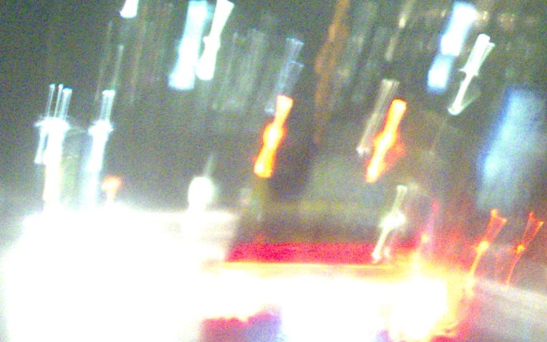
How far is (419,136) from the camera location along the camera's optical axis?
3540 centimetres

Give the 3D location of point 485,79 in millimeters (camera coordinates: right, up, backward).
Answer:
(3689, 1581, -37909)

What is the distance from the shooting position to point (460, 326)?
13.6 metres

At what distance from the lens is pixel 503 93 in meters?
34.3

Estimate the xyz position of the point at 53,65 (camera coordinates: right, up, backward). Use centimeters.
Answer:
(-642, 307, -6411)

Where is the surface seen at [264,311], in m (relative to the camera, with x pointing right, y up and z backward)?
(-0.06, -0.87, -13.57)

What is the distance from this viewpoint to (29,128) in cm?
6315

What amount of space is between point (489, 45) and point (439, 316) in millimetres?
25637

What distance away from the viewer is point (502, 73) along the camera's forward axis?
37.9 m

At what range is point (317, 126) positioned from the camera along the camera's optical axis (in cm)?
3557

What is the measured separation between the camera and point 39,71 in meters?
64.2

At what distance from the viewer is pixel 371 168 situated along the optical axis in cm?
3551

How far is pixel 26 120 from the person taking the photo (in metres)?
63.9

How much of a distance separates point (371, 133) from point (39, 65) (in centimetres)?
2987
